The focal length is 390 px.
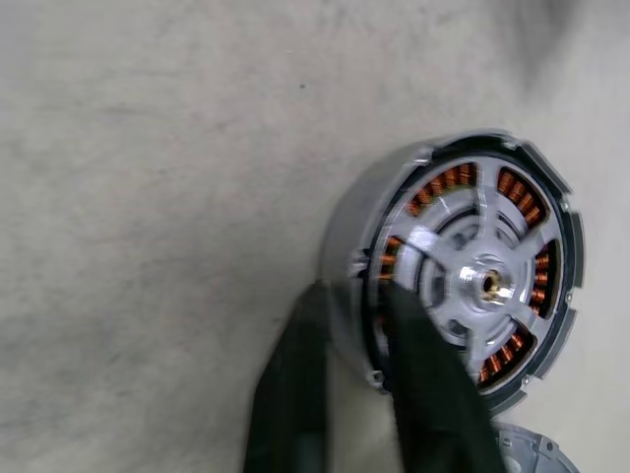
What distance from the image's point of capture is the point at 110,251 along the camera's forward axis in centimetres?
9.5

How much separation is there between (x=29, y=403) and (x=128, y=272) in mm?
36

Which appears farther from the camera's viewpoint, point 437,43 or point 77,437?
point 437,43

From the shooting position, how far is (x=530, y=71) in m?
0.162

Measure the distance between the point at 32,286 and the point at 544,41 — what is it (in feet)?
0.666

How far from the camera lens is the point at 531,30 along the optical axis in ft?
0.525

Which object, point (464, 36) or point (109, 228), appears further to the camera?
point (464, 36)

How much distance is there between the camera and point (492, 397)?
0.127 m

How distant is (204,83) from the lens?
105mm

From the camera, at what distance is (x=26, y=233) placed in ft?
0.284

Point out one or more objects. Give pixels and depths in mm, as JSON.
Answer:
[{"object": "motor housing", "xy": [455, 269], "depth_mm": 107}]

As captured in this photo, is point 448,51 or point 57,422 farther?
point 448,51

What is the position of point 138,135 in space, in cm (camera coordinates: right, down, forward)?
(-4.3, -2.5, 9.7)

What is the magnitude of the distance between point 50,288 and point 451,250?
10.2 cm

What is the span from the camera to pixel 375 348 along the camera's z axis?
101 millimetres

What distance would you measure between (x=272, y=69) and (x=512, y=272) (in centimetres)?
9.3

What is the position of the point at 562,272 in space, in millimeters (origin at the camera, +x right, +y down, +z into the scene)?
(89, 14, 137)

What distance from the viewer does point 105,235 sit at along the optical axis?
94 millimetres
